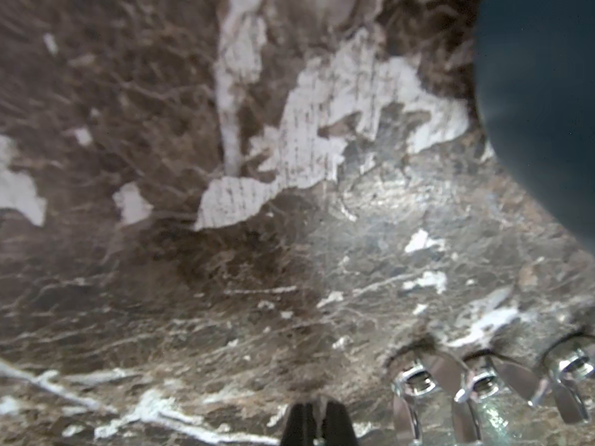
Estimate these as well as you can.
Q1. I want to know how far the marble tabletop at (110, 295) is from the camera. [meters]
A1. 0.089 meters

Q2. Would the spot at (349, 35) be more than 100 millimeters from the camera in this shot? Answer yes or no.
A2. no

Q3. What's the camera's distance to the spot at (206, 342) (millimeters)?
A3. 102 millimeters

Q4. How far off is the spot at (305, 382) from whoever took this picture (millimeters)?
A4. 118 millimeters

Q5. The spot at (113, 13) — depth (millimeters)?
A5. 59 millimeters

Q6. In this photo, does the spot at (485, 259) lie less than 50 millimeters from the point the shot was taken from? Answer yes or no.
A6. no

